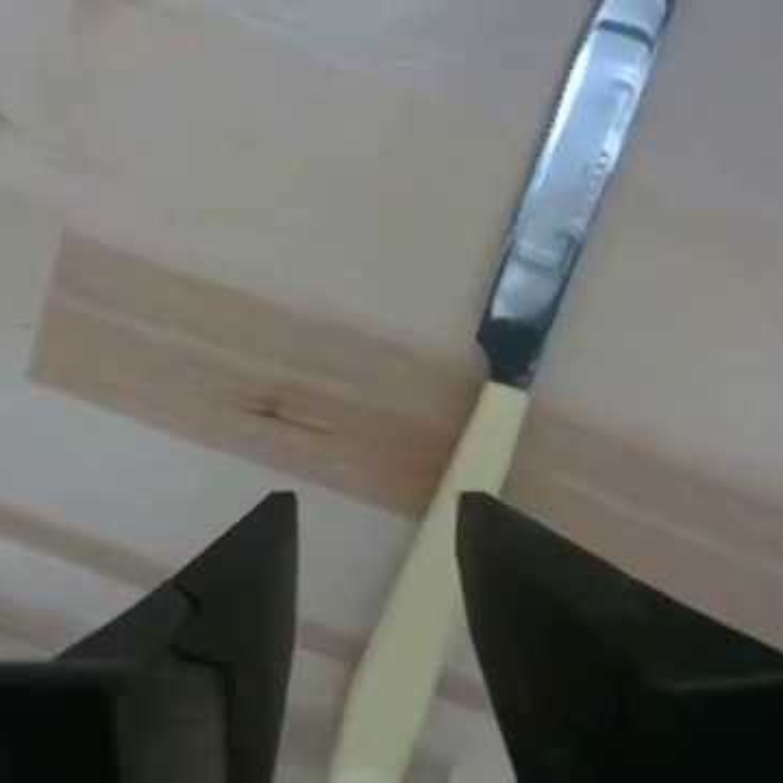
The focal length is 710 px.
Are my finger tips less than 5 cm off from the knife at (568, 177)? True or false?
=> false
